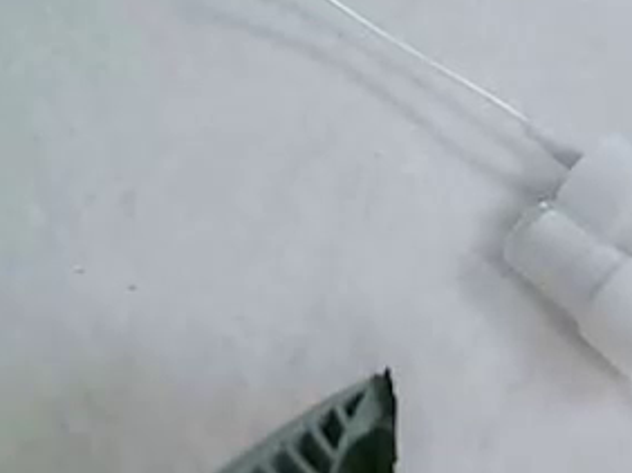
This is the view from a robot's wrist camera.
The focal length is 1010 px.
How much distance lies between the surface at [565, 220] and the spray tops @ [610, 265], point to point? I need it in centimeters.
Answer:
1.6
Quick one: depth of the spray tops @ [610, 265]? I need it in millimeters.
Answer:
226
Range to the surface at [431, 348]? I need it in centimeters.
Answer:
22.3
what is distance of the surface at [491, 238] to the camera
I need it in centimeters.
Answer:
24.1
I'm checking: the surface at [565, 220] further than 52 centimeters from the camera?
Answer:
no
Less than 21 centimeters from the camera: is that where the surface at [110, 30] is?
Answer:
no
